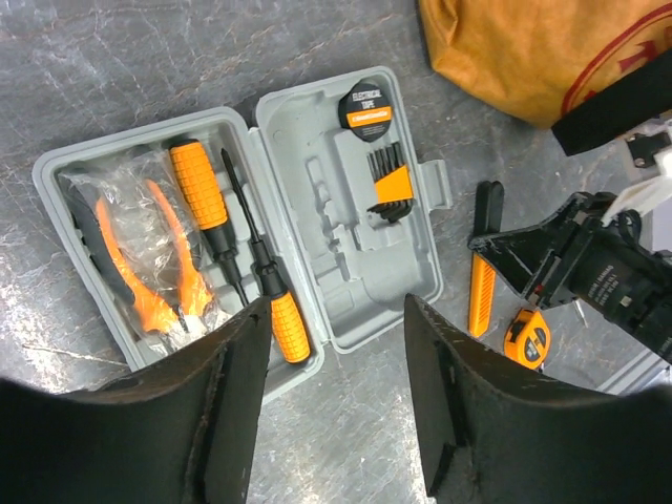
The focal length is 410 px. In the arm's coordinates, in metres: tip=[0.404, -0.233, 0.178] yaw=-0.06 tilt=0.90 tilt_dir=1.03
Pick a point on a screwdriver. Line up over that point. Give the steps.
Screwdriver: pixel (288, 324)
Going straight down, the gripper lands at: (229, 264)
Error right in the image ≈ 0.040 m
Error up in the image ≈ -0.047 m
Image right, in the arm's axes = (cos(yaw), sin(yaw)) = (cos(-0.06), sin(-0.06)) = (0.998, -0.060)
Image up, in the arm's axes = (-sin(yaw), cos(yaw)) = (0.060, 0.998)
Move = error right · image right + error up · image up = 0.040 · (0.998, -0.060) + (-0.047) · (0.060, 0.998) = (0.037, -0.049) m
New position = tip + move = (0.404, -0.233) + (0.037, -0.049) = (0.441, -0.282) m
Distance to move = √(0.037² + (-0.049)²) = 0.061 m
Lined up before the move (within 0.02 m)? 0.061 ≥ 0.02, so no
